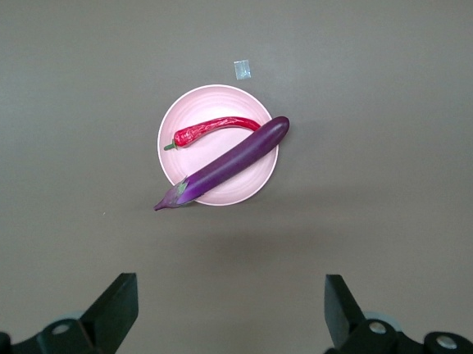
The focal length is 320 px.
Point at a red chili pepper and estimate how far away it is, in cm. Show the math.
Location: (183, 137)
Edges: (173, 138), (253, 120)
Span in the image = √((253 − 173)² + (138 − 120)²) = 82 px
Real span ≈ 13.4 cm
Depth = focal length × real span ÷ span in the image = 320 × 13.4 ÷ 82 = 52.3 cm
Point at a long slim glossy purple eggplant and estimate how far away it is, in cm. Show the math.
Location: (265, 138)
Edges: (163, 208), (289, 123)
Span in the image = √((289 − 163)² + (208 − 123)²) = 152 px
Real span ≈ 24.0 cm
Depth = focal length × real span ÷ span in the image = 320 × 24.0 ÷ 152 = 50.5 cm
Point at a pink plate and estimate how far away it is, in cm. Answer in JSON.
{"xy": [211, 102], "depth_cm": 52.4}
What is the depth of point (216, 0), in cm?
51.9
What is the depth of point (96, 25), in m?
0.530
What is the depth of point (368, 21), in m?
0.512
